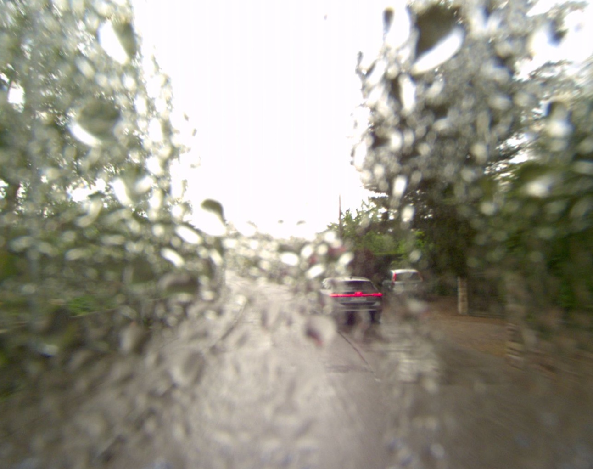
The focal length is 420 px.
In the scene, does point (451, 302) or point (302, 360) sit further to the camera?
point (451, 302)

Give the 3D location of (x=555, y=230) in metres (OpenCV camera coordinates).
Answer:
(3.15, -0.02, 5.25)

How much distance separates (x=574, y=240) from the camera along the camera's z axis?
5082 mm

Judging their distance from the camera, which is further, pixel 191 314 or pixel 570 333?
pixel 191 314

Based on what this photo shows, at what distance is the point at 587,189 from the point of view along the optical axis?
4465 mm

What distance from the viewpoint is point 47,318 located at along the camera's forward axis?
6.61 metres

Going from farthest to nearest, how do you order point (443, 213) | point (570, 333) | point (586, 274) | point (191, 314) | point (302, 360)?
point (443, 213) → point (191, 314) → point (302, 360) → point (570, 333) → point (586, 274)

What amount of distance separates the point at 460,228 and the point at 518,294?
9.23 metres

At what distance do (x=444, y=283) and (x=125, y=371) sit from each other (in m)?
17.3

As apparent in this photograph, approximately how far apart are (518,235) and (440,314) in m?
10.7

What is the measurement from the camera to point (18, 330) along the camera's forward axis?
219 inches

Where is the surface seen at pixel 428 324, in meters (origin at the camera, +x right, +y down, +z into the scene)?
(4.39, 3.03, 13.92)

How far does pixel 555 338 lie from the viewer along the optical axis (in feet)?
18.6

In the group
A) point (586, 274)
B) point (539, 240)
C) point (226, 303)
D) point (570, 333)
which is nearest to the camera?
point (586, 274)

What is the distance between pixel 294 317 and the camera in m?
16.8

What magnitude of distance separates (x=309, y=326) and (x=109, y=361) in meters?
7.41

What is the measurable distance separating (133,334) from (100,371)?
6.88 feet

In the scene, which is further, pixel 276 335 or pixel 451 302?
pixel 451 302

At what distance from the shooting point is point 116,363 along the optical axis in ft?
24.4

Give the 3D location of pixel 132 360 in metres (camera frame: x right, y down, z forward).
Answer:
(-3.11, 2.39, 7.58)

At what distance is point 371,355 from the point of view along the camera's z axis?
8.67 meters

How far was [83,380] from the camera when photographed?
6073mm

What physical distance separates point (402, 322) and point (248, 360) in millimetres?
7958
